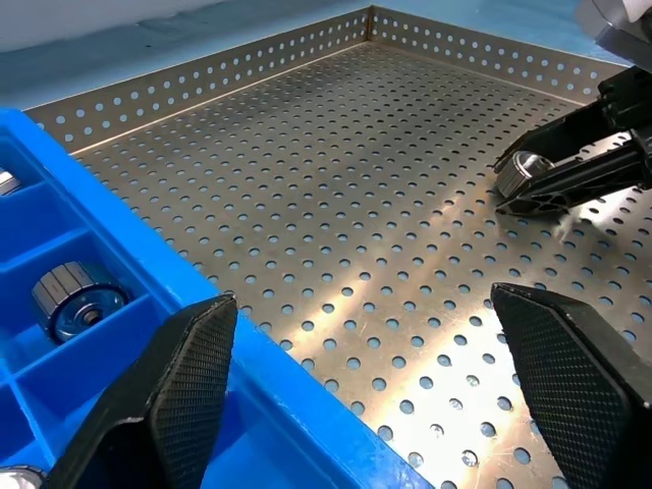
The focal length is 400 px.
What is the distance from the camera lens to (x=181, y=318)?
3.32 inches

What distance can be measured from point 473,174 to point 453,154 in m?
0.03

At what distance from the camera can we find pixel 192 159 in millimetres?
319

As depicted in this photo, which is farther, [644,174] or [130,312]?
[644,174]

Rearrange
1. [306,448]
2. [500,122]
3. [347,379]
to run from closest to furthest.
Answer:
[306,448] < [347,379] < [500,122]

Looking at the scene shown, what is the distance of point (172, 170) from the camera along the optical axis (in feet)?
1.01

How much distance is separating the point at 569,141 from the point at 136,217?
10.42 inches

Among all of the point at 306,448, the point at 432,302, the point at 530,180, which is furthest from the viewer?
the point at 530,180

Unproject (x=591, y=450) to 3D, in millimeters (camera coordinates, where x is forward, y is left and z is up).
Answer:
(68, -45, -34)

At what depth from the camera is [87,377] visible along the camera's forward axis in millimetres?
159

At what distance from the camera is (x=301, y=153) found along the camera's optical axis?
32.1 cm

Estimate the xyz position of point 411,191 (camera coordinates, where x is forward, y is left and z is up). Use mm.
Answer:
(283, -61, 43)

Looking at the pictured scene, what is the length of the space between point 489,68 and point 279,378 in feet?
1.41

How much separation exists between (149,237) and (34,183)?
0.409 feet

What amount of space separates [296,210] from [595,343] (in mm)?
216

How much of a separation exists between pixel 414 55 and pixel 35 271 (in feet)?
1.47

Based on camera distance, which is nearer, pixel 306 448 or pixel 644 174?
pixel 306 448

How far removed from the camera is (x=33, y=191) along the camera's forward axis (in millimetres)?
215

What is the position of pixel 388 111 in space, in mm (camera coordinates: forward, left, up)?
(370, -59, 131)

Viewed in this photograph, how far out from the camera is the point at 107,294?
0.18 m

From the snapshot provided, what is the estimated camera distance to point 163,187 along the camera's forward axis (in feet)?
0.96

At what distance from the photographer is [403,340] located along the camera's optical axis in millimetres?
197

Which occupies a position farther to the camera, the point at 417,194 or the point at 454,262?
the point at 417,194
